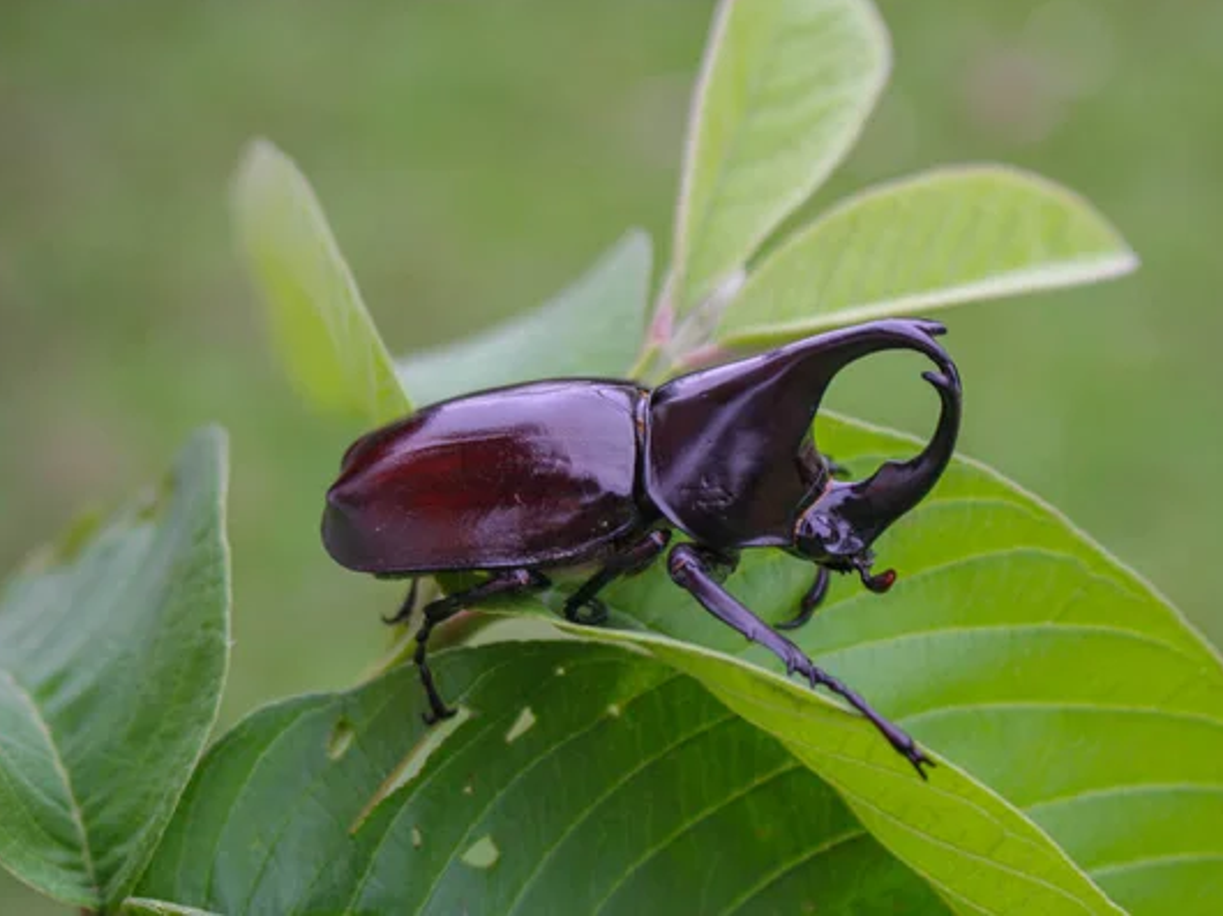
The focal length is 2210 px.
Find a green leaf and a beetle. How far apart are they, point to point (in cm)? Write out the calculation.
Green leaf: at (926, 254), depth ≈ 17.2 cm
Beetle: at (640, 490), depth ≈ 17.5 cm
Offset across the image ≈ 2.9 cm
Depth offset = 17.5 − 17.2 = 0.3 cm
Straight-line distance = √(offset across the image² + depth offset²) = √(2.9² + 0.3²) = 2.9 cm
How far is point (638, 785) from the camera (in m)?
0.151
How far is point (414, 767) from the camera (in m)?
0.154
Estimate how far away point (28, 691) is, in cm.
17.2
